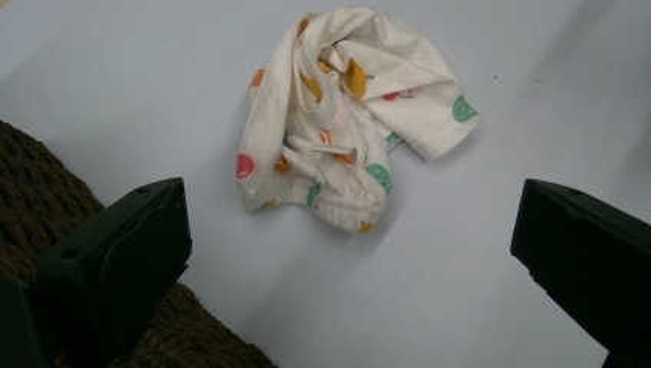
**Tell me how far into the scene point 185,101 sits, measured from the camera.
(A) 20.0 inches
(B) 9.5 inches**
(B)

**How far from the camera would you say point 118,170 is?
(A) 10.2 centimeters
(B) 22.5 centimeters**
(B)

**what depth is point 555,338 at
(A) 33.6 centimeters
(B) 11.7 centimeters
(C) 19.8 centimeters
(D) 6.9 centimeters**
(C)

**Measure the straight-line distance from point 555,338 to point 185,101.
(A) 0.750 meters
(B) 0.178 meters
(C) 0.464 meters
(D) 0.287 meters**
(D)

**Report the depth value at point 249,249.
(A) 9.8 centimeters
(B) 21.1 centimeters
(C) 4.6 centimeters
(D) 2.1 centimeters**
(B)

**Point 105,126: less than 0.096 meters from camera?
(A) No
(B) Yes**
(A)

